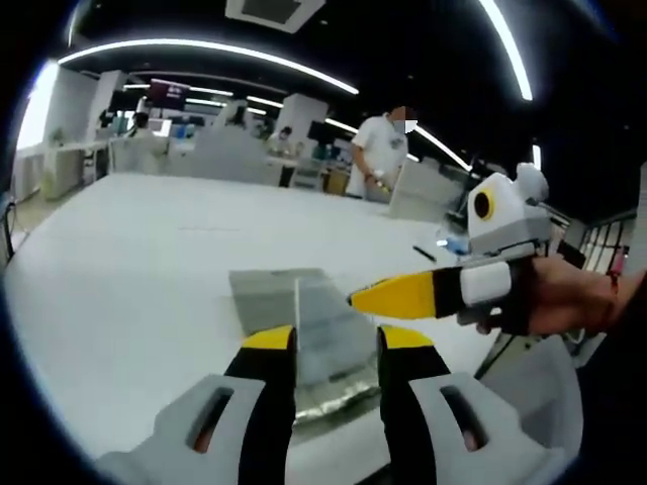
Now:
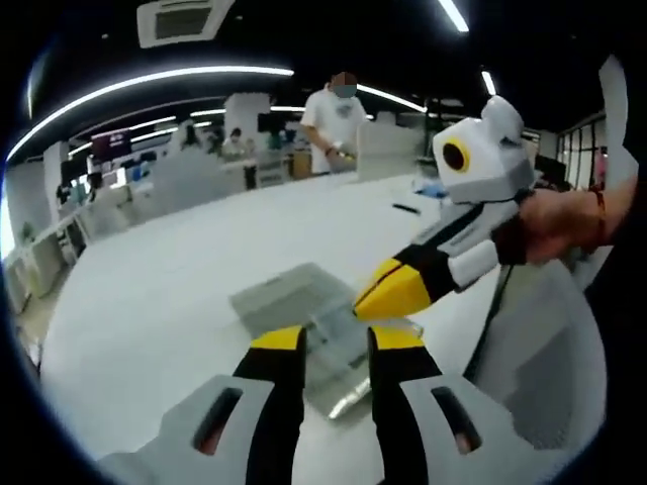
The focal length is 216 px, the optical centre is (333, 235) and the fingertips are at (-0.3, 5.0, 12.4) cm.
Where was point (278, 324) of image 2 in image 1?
[270, 314]
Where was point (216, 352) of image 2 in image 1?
[202, 320]
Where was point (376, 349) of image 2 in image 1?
[385, 348]
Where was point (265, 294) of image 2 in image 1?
[266, 282]
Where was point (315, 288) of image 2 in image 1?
[317, 293]
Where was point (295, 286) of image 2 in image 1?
[298, 285]
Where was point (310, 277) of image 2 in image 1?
[316, 281]
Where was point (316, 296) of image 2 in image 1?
[316, 301]
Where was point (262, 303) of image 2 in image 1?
[261, 290]
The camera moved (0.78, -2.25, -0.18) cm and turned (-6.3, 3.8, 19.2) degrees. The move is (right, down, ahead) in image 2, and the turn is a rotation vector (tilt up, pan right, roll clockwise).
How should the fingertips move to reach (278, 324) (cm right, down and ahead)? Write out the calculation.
Match in image 1: (270, 314)
Lens distortion: too large to triangulate
Depth by eye ~ 27.2 cm
Right of the camera ~ -7.5 cm
Down from the camera ~ 12.2 cm
Offset = (right, down, depth) - fingertips = (-7.5, 12.2, 27.2) - (-0.3, 5.0, 12.4) = (-7.2, 7.2, 14.8) cm
Between the fingers? no
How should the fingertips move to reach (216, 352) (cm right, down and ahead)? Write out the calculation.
Match in image 1: (202, 320)
Lens distortion: too large to triangulate
Depth by eye ~ 25.0 cm
Right of the camera ~ -17.2 cm
Down from the camera ~ 17.2 cm
Offset = (right, down, depth) - fingertips = (-17.2, 17.2, 25.0) - (-0.3, 5.0, 12.4) = (-16.9, 12.2, 12.6) cm
Between the fingers? no
